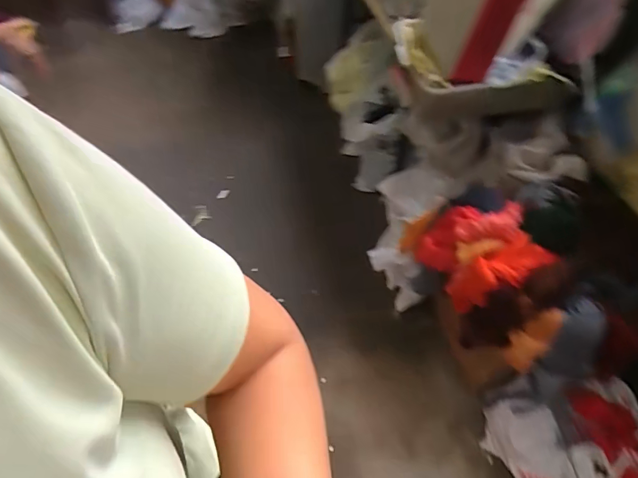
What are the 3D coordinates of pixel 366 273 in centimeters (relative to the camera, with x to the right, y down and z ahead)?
(16.1, 11.9, 142.4)

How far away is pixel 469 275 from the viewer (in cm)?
101.4

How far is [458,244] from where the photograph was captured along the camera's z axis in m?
1.043

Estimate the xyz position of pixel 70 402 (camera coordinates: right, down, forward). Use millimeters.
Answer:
(-94, 62, 158)

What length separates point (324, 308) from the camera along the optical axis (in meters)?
1.440

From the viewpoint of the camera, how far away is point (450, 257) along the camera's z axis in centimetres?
107.2

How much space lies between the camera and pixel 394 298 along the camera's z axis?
1422mm

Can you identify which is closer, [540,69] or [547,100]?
[540,69]

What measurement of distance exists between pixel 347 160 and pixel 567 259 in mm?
1039

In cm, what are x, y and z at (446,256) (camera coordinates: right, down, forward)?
(33.1, 4.5, 108.4)

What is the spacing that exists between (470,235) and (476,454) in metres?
0.650

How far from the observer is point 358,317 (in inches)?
56.39

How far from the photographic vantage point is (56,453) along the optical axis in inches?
5.88

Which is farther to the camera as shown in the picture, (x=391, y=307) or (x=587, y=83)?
(x=391, y=307)

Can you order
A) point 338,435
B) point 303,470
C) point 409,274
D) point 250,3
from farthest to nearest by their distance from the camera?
point 250,3 → point 409,274 → point 338,435 → point 303,470

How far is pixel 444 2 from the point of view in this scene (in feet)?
3.385

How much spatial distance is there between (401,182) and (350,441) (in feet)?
2.606

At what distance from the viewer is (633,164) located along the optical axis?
876 millimetres

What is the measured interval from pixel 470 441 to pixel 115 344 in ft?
4.181

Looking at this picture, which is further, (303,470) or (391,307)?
(391,307)

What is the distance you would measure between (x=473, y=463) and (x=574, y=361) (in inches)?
16.97

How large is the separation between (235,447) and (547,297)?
2.765 ft

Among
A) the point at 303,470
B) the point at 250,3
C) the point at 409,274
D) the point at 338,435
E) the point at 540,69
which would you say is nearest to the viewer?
the point at 303,470
